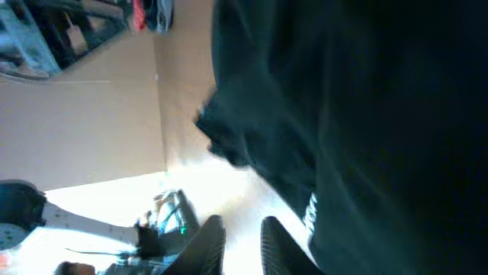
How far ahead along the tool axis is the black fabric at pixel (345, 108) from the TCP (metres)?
0.029
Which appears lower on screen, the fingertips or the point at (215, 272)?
the point at (215, 272)
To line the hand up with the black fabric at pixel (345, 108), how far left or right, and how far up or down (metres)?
right by 0.044, then up by 0.038
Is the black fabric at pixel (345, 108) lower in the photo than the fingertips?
no
